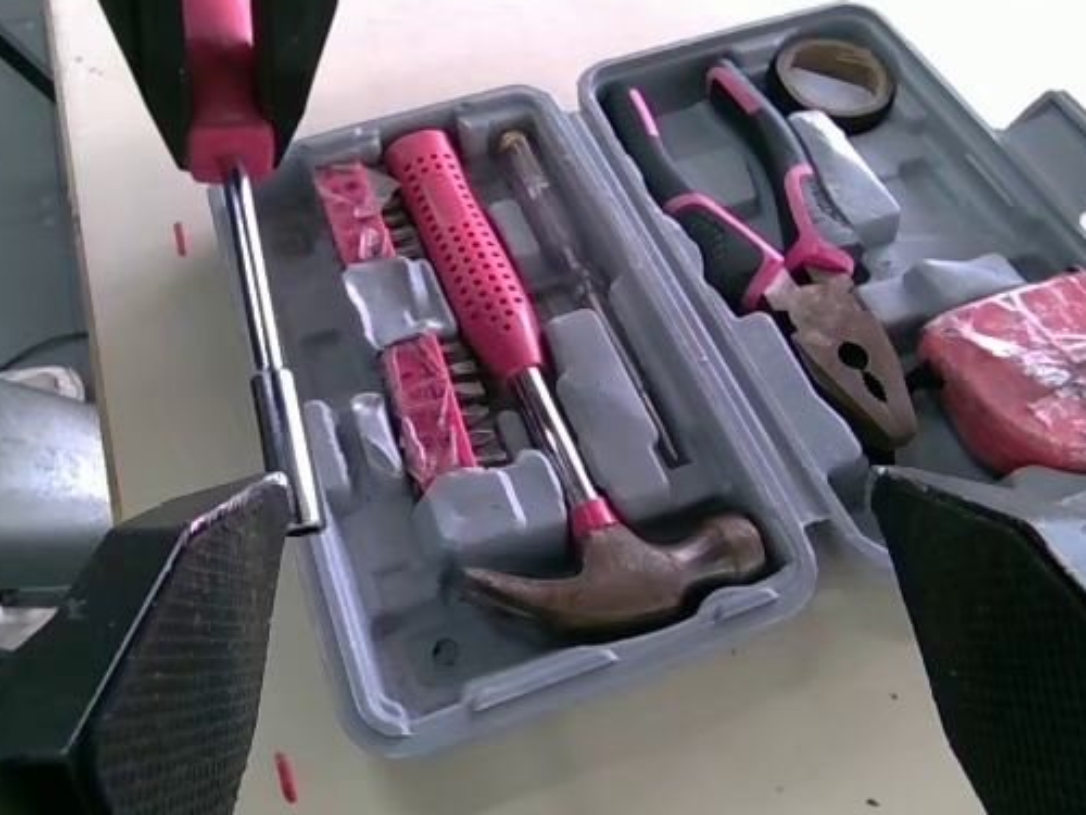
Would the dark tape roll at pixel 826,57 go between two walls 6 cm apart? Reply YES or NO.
YES
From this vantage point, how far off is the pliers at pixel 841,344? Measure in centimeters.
24.0 cm
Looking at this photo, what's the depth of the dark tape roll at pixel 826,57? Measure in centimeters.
30.7 cm
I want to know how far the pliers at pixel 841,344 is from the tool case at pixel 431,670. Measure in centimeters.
14.4 cm
